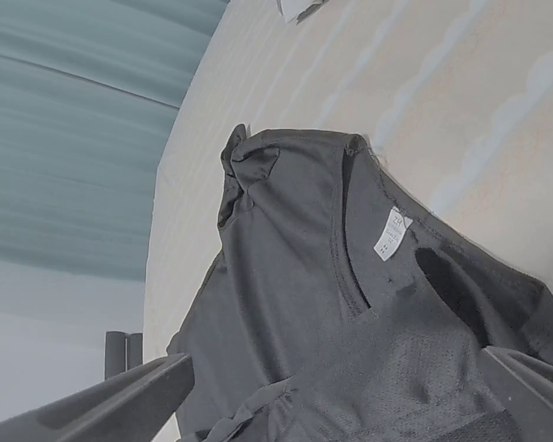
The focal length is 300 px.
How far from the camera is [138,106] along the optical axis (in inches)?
62.05

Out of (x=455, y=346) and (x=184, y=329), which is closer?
(x=455, y=346)

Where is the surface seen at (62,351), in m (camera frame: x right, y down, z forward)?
(-1.678, 0.998, 2.056)

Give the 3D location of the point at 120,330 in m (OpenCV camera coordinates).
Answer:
(-1.278, 0.883, 2.320)

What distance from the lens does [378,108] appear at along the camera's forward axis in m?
0.217

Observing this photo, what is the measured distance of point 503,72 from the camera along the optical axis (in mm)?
129

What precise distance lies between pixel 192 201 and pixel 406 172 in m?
0.563

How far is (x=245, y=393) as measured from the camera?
0.315 meters

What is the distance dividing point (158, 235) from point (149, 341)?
0.356 metres

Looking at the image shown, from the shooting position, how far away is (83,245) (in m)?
2.221

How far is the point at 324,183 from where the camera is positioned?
0.252m

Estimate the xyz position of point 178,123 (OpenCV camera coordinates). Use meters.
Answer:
(-0.443, -0.421, 1.306)

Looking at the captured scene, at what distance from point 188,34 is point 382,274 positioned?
1590 mm

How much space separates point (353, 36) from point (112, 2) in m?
1.492

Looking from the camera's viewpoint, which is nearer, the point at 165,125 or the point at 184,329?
the point at 184,329

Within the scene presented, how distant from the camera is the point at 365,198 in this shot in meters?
0.209

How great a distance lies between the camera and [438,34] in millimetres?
172

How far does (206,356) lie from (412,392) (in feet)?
1.193

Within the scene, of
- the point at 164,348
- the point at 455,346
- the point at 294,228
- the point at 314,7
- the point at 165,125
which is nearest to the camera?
the point at 455,346

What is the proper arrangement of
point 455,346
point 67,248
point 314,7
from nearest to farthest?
point 455,346, point 314,7, point 67,248

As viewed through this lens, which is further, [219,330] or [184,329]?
[184,329]

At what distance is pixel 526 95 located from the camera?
11.6 centimetres

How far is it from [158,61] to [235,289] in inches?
59.30
